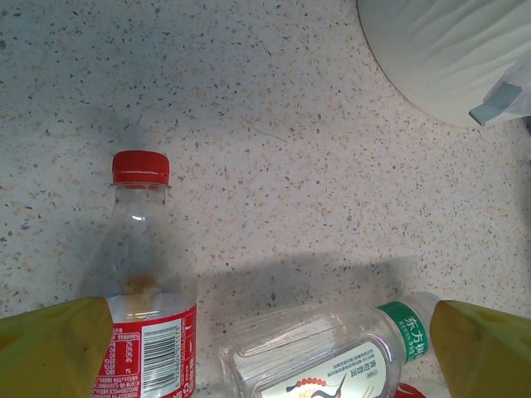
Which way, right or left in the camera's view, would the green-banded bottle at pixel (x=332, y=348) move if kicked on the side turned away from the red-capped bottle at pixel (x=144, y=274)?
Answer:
left
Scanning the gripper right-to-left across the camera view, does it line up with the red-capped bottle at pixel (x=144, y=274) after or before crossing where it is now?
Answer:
after
